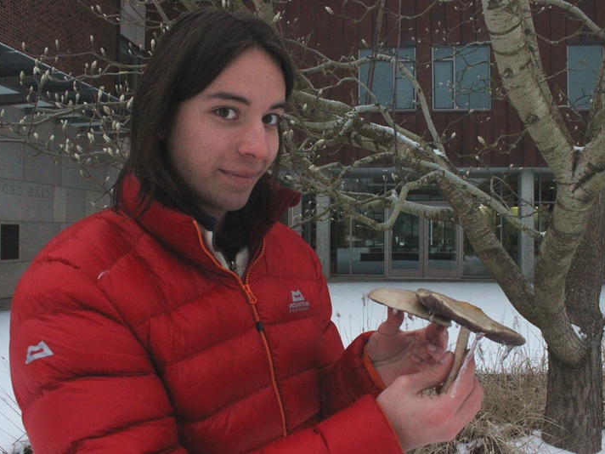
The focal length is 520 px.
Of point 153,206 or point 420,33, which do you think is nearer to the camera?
point 153,206

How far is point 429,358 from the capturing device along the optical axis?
1434 millimetres

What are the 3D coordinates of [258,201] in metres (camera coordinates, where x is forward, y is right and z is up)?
(1.59, -0.13, 0.08)

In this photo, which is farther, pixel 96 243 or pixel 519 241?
pixel 519 241

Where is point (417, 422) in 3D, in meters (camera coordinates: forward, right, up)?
(1.09, 0.24, -0.41)

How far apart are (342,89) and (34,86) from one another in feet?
22.4

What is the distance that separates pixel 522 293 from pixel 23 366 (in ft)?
9.95

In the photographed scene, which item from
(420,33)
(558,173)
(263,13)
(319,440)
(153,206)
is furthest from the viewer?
(420,33)

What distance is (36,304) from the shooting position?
1.00m

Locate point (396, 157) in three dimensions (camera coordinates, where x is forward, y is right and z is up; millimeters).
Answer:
(2998, 539, 398)

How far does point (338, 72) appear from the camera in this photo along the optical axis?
1262 cm

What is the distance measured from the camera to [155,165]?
1251 millimetres

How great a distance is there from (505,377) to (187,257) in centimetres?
428

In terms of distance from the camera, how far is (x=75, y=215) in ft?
46.5

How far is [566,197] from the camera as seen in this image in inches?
102

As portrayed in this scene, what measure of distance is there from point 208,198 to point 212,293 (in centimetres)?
24

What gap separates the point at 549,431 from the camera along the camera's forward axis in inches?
152

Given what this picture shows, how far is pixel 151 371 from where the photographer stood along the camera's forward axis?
1080mm

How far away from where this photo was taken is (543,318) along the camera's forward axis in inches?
129

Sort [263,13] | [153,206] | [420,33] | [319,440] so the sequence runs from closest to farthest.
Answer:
[319,440], [153,206], [263,13], [420,33]

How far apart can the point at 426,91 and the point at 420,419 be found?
13658mm

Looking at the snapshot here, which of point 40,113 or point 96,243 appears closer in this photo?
point 96,243

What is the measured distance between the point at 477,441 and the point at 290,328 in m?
3.11
